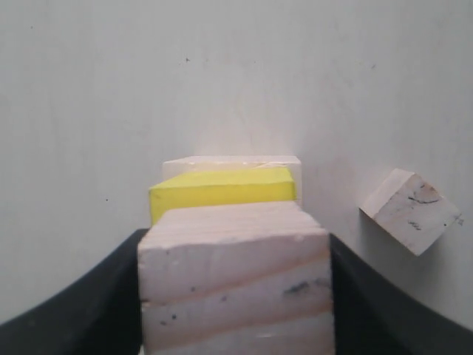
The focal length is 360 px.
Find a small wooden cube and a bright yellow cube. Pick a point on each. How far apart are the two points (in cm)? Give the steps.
Small wooden cube: at (406, 206), depth ~ 23.5 cm
Bright yellow cube: at (194, 188), depth ~ 14.8 cm
Difference across the image ~ 12.8 cm
Depth difference = 23.5 - 14.8 = 8.7 cm
Distance = sqrt(difference across the image**2 + depth difference**2) = sqrt(12.8**2 + 8.7**2) = 15.5 cm
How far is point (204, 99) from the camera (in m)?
0.286
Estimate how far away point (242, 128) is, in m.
0.283
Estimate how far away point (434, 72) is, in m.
0.264
